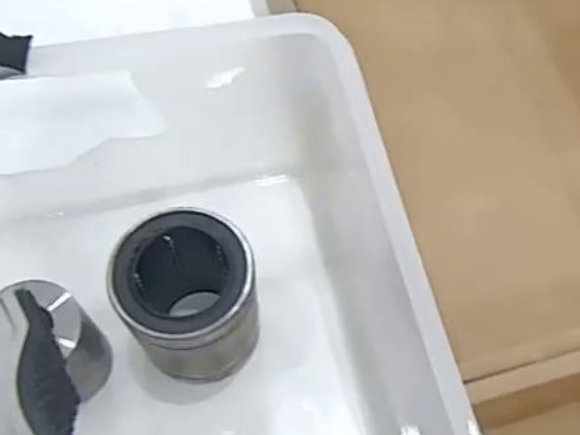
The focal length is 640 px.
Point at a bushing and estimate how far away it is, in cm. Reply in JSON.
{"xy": [187, 292], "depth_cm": 26.8}
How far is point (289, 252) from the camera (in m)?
0.31
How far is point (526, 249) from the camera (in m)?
0.33
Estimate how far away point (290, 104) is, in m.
0.28
